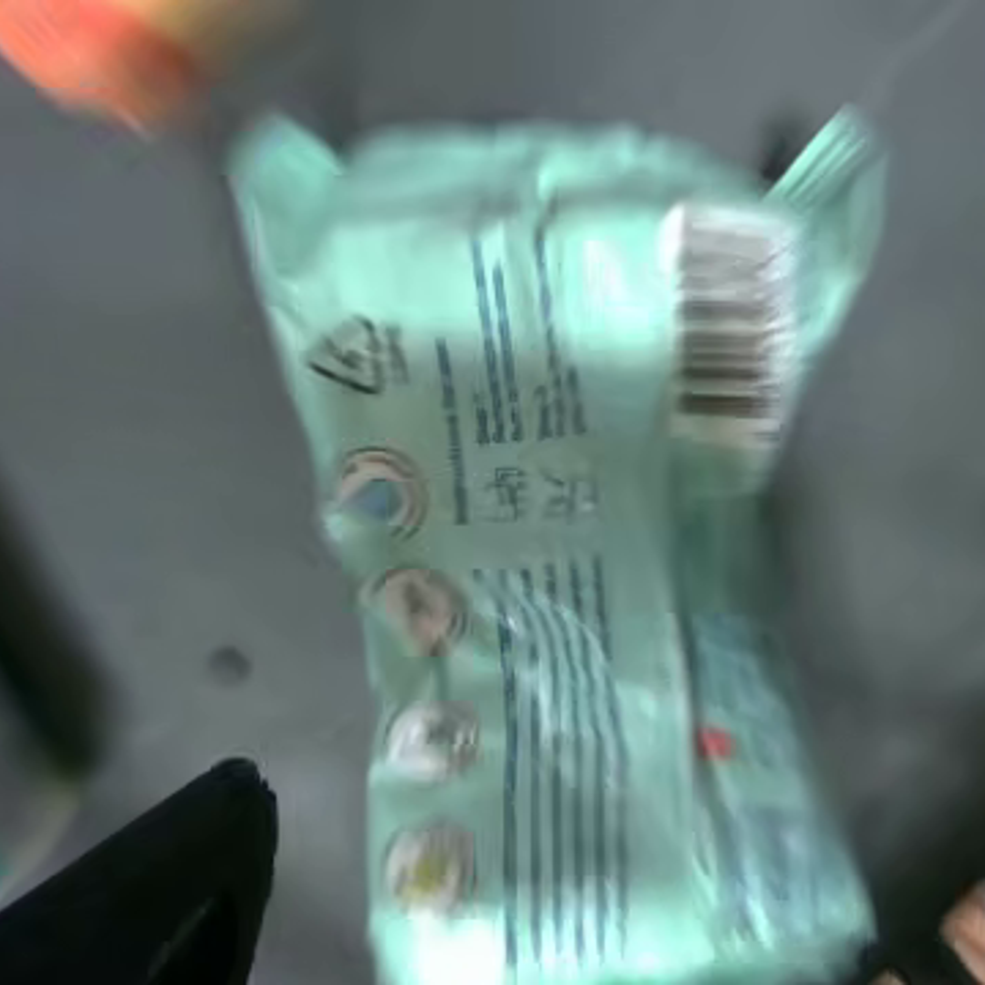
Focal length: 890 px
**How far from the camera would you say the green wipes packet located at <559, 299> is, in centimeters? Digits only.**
10.9

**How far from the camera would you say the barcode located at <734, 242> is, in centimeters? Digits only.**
11.0

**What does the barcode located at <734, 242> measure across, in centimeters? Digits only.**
1.5

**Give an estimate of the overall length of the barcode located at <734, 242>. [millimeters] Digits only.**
30

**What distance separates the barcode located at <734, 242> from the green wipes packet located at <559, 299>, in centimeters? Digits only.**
2.3

